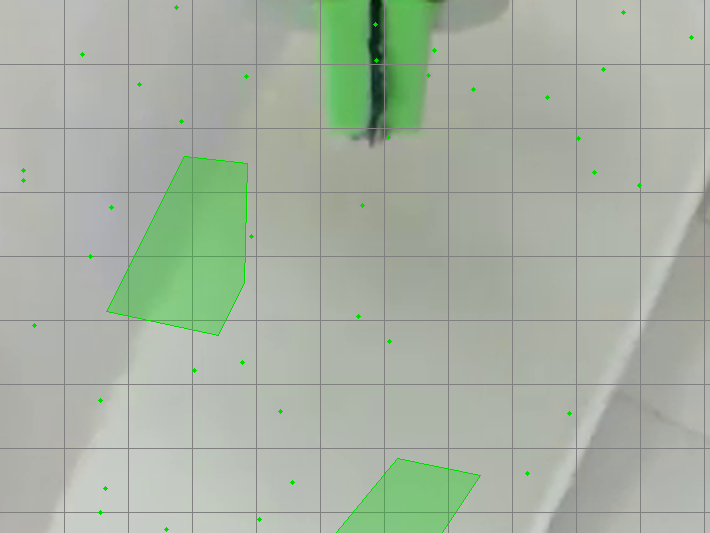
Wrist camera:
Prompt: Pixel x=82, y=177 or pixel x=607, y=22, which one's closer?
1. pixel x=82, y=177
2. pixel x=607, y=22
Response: 2.

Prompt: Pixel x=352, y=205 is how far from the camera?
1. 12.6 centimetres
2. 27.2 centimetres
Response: 2.

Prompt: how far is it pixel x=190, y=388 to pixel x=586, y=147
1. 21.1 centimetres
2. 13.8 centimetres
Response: 2.

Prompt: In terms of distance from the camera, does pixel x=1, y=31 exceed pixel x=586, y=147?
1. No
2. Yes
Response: 2.

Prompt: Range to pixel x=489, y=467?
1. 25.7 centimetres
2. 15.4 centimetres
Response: 1.

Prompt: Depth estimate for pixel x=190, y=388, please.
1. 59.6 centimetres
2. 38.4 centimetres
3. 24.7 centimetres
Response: 3.

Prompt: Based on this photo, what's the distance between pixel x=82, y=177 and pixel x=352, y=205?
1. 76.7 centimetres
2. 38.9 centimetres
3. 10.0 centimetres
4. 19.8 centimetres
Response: 4.

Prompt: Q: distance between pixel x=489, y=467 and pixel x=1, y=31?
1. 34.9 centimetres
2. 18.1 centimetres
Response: 1.

